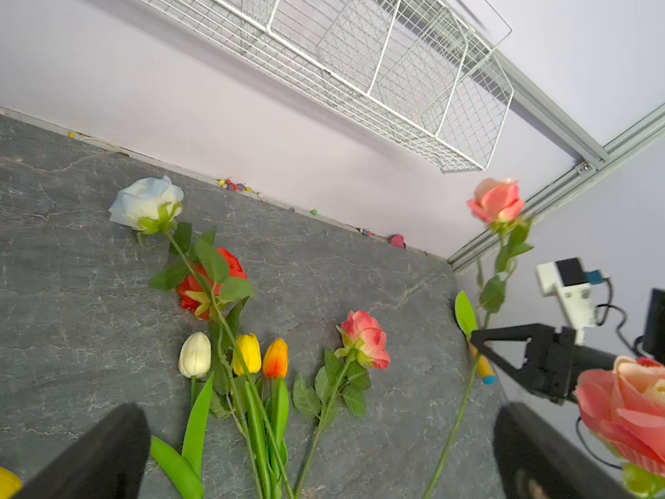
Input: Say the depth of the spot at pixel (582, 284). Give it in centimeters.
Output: 40.6 centimeters
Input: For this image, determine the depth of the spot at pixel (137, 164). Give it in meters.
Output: 0.513 meters
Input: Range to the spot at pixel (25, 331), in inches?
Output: 13.4 inches
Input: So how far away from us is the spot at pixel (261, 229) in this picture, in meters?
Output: 0.606 meters
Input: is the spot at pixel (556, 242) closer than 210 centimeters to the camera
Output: yes
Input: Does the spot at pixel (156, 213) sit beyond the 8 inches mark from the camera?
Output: yes
